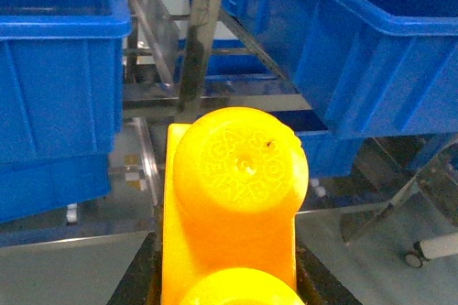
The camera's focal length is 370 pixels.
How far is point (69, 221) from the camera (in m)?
0.89
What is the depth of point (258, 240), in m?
0.08
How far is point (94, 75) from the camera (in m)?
0.36
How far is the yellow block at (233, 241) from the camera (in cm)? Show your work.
True span ≈ 2.7 cm
Endpoints: (163, 241), (294, 241)
Apparent span = 294 - 163 = 131 px
Depth = focal length * true span / apparent span = 370 * 2.7 / 131 = 7.6 cm
